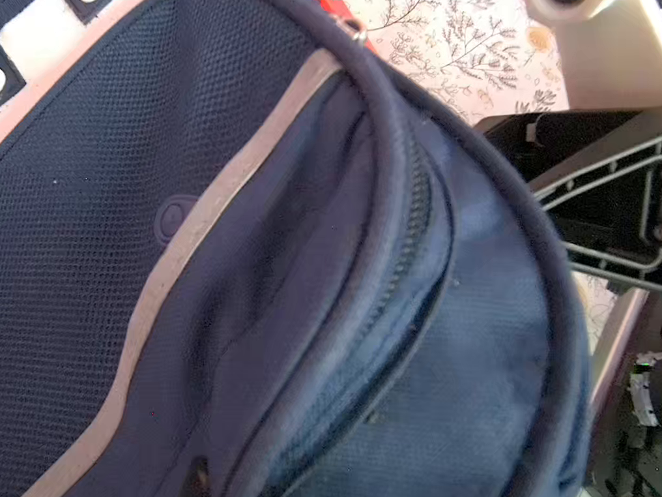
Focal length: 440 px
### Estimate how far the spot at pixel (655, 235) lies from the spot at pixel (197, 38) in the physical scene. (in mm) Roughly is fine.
170 mm

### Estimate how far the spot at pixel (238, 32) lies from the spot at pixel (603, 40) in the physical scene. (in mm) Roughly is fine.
144 mm

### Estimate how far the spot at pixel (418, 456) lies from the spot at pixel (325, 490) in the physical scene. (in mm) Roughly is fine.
19 mm

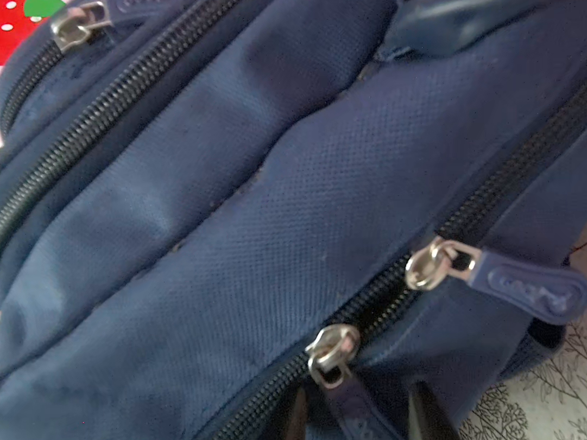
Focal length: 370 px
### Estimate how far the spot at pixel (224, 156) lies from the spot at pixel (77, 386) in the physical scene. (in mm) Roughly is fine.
64 mm

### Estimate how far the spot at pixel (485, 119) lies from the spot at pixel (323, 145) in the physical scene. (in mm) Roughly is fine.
38 mm

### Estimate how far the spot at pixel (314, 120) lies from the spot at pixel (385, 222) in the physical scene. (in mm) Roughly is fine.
29 mm

